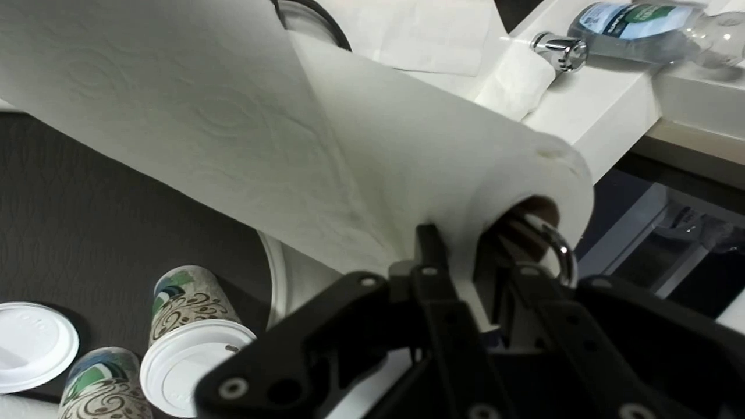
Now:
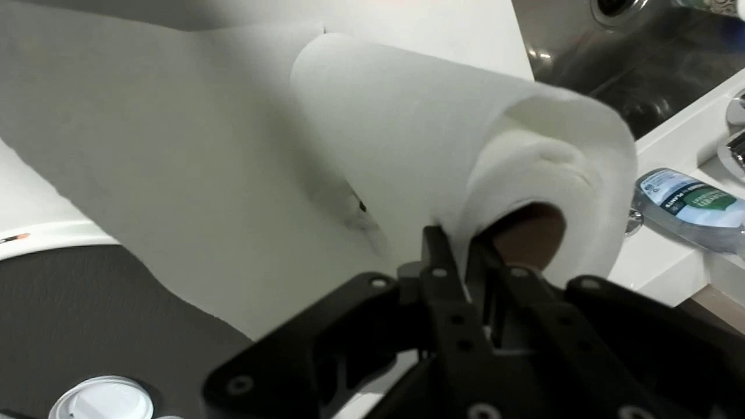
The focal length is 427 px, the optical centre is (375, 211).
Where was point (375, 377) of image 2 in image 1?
on the gripper
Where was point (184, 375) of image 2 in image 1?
[111, 293]
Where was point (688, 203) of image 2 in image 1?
[630, 22]
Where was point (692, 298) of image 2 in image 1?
[647, 135]
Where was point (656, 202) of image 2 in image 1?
[598, 31]
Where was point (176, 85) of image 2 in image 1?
out of view
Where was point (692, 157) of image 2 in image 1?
out of view
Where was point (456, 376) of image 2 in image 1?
on the gripper
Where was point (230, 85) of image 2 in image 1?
out of view
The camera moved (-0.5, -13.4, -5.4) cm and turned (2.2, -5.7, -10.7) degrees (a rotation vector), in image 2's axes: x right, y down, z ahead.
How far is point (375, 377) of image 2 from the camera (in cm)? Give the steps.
In image 1: it moves with the camera, so can't triangulate
Depth ~ 11.8 cm
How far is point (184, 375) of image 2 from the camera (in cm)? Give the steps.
In image 1: (111, 293)
Lens distortion: small
Corrected for the turn = (111, 293) rotated by (-2.2, 5.7, 10.7) degrees = (154, 261)
Disparity in y = 261 - 375 = -114 px
Pixels from centre = 261 - 211 = 50 px
Depth = (focal length * move down - pixels from centre * move ahead) / disparity = (427 * (-13.4) - 50 * (-5.4)) / (-114) = (-5721.8 - (-270)) / (-114) = -5451.8 / (-114) = 47.8 cm
